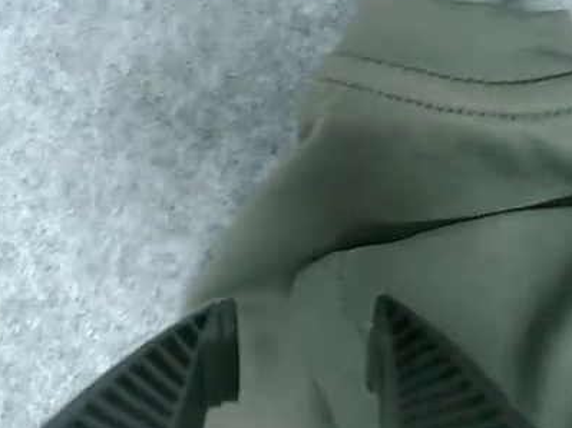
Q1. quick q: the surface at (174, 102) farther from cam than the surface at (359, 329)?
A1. yes

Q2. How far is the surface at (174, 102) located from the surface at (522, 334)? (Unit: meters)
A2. 0.117 m

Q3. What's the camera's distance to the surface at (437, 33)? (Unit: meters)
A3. 0.142 m

